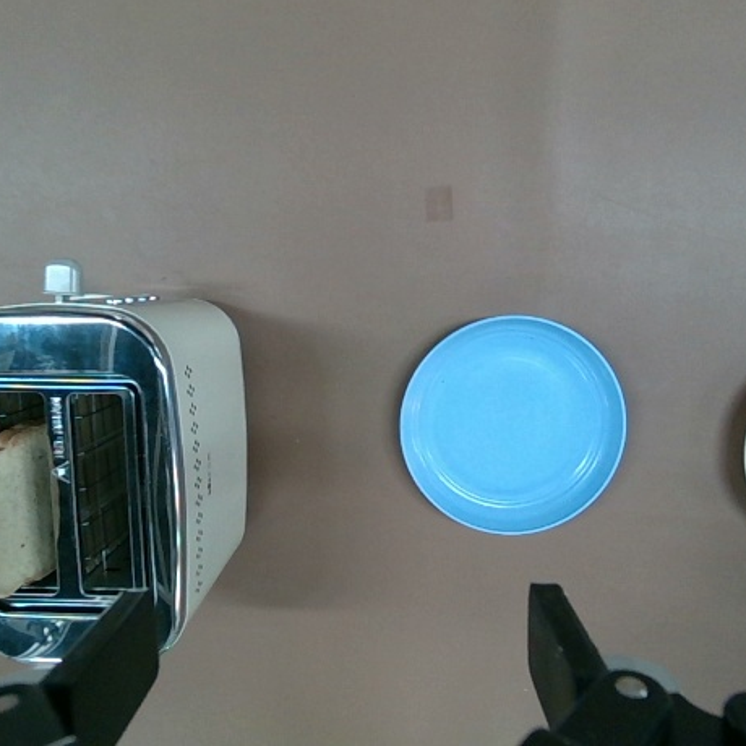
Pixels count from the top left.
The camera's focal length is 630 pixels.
Operator: Which horizontal direction does the toaster take toward the bread slice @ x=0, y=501 in this image, right or left?
Robot: Left.
Operator: Compared with the bread slice, which side is the blue plate @ x=513, y=420 on in the image, left or right?
Robot: Right.
Operator: Up or down in the image: which way must the toaster move to reach the bread slice?
Robot: Down.
